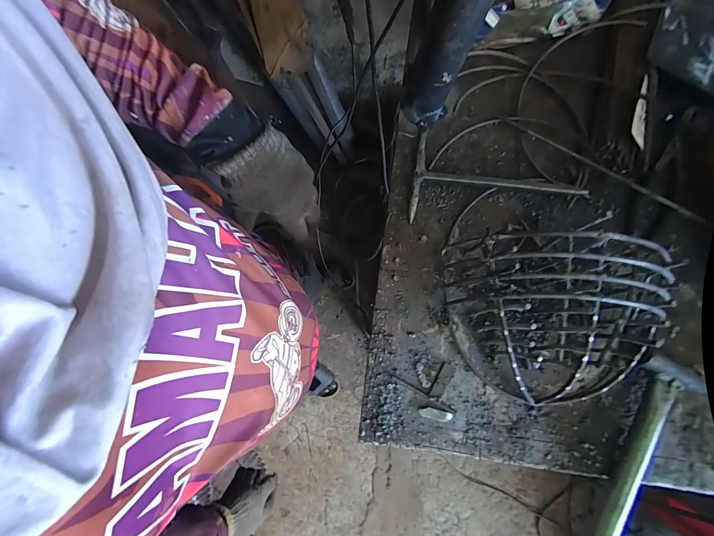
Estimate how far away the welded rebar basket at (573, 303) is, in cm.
33.5
